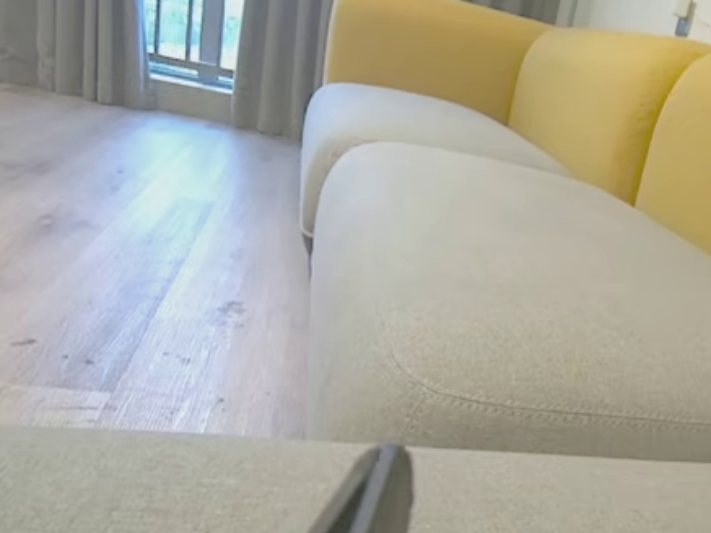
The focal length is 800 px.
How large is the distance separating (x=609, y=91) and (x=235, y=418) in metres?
1.177

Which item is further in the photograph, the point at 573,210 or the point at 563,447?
the point at 573,210

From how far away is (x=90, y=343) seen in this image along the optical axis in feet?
4.501

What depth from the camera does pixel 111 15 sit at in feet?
11.849

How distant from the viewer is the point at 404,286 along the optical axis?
28.90 inches

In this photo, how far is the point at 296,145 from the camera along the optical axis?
11.607 ft

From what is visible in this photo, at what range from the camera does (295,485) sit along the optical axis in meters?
0.340

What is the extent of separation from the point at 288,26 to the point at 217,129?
523 millimetres

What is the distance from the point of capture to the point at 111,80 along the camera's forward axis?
366.9 cm

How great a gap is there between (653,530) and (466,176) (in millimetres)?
962

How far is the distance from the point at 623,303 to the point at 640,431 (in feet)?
0.648

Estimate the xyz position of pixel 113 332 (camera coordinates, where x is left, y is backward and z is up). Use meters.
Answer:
(0.383, -1.423, -0.114)

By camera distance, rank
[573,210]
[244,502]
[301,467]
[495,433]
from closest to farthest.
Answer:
1. [244,502]
2. [301,467]
3. [495,433]
4. [573,210]

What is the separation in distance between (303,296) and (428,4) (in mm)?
1417

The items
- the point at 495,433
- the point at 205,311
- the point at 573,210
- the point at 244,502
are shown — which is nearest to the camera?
the point at 244,502

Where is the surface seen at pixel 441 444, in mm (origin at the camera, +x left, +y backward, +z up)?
(-58, -553, -124)

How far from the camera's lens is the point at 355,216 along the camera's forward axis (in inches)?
41.98

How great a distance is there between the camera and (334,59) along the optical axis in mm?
2851

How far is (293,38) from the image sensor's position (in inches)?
142.89

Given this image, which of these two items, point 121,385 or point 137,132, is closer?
point 121,385

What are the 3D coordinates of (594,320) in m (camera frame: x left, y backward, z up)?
(-0.202, -0.665, -0.043)

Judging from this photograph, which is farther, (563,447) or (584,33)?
(584,33)

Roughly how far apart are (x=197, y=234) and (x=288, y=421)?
0.934 m
